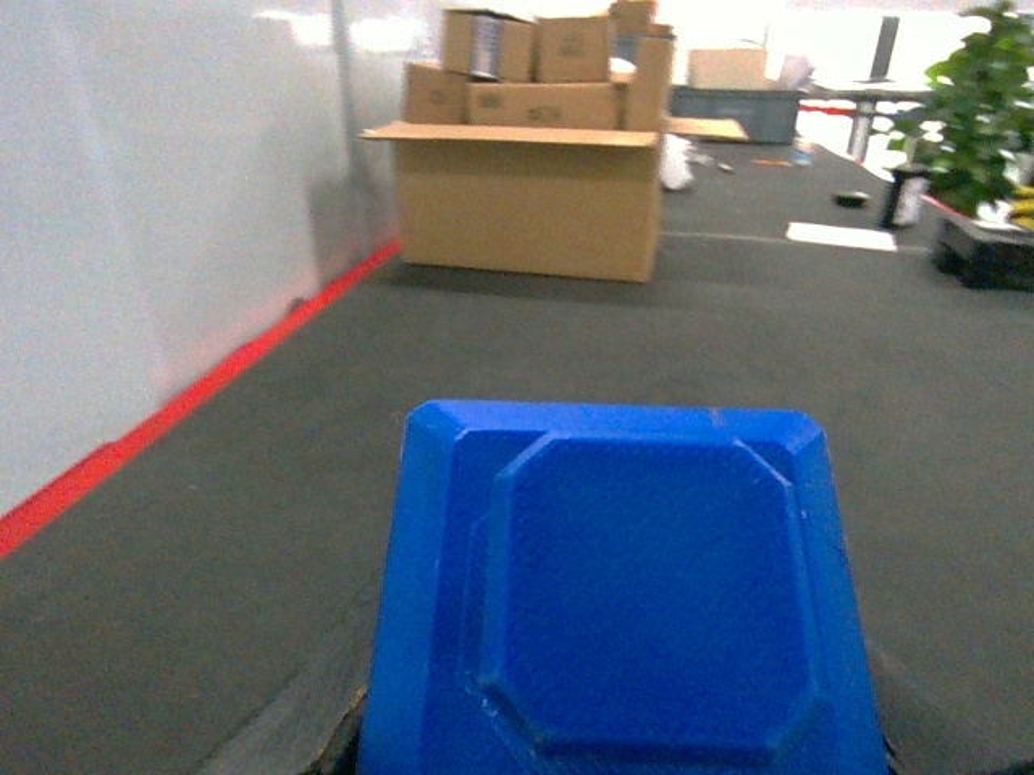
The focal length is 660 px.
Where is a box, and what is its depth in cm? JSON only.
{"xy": [569, 105], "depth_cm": 106.5}
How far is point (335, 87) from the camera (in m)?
1.081
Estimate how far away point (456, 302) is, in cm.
106.5
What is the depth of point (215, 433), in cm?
71.4
